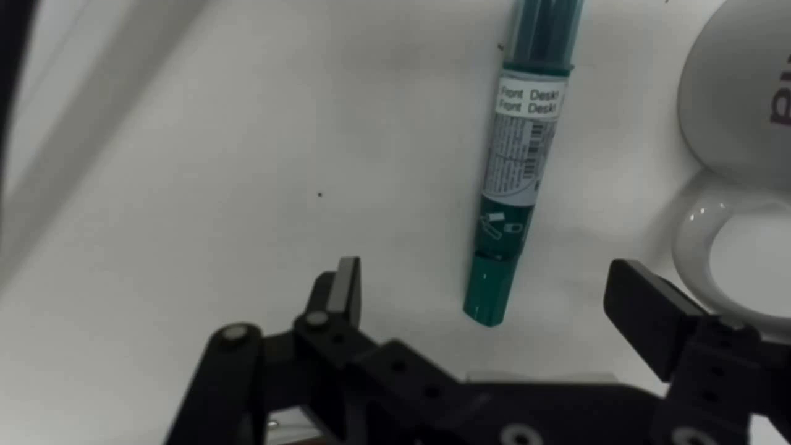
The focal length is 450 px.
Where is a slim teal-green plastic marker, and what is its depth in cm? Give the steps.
Pixel: (517, 161)
Edge pixels: (486, 155), (545, 165)
Size in pixels = √((545 - 486)² + (165 - 155)²) = 60 px
Real size ≈ 2.2 cm
Distance from the camera = focal length · real size / size in pixels = 450 · 2.2 / 60 = 16.5 cm
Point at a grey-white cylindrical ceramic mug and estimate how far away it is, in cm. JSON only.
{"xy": [741, 111], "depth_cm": 14.4}
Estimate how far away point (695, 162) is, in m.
0.19
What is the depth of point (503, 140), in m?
0.17
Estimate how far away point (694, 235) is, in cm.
18.7
